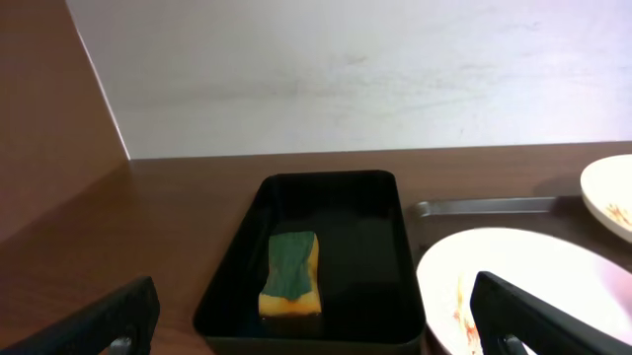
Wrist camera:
Prompt: How much left-right adjustment before the fingers are lined up with the white plate near column 551, row 267? Measure in centimetres.
Response: right: 22.9

Prompt: Left or right of the gripper: the black tray near column 341, row 205?
Response: right

Prompt: What's the camera depth reading for the white plate near column 551, row 267? Measure in centimetres. Leave out the unit.
Response: 31.0

